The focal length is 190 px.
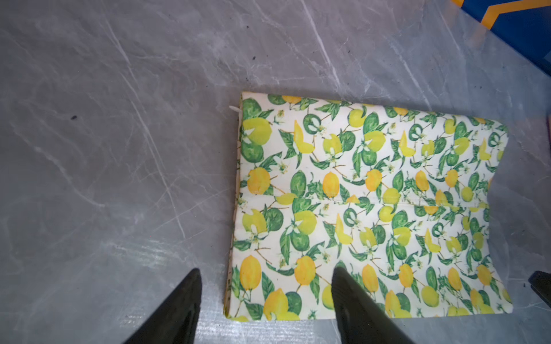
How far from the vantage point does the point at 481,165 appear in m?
0.258

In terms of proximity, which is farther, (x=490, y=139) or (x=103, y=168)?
(x=490, y=139)

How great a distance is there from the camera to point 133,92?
0.543ft

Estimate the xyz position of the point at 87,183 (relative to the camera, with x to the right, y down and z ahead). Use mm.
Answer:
(-142, 11, 151)

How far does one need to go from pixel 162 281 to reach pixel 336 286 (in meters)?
0.141

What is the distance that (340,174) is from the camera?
7.81 inches

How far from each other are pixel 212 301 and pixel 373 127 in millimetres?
221

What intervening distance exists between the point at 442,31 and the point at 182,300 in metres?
0.449

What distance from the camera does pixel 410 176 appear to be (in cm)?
22.8

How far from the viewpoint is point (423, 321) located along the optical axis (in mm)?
235

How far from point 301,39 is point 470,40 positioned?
0.316 metres

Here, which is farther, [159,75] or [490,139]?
[490,139]

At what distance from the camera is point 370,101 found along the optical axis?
242 millimetres

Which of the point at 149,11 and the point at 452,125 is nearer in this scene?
the point at 149,11

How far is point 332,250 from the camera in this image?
0.632 ft

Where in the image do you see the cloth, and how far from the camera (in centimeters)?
(372, 194), 21.1 centimeters

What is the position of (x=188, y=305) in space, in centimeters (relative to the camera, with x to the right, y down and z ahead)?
(-3.1, 4.8, 7.2)

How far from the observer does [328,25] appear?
0.766ft
